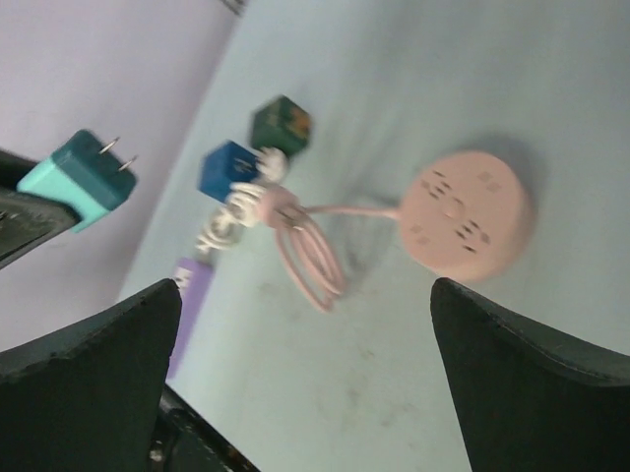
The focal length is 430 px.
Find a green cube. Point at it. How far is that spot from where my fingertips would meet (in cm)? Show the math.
Where the fingertips would meet: at (303, 287), depth ≈ 14.9 cm
Green cube: at (283, 122), depth ≈ 50.7 cm
Forward = object depth − fingertip depth = 50.7 − 14.9 = 35.8 cm
Right of the fingertips ≈ -2.5 cm
Down from the fingertips ≈ -15.4 cm
Total distance = √(forward² + right² + down²) = √(35.8² + (-2.5)² + (-15.4)²) = 39.1 cm
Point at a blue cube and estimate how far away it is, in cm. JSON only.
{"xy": [227, 167], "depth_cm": 54.7}
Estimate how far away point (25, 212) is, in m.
0.221
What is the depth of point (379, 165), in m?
0.439
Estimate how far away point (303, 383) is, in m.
0.406
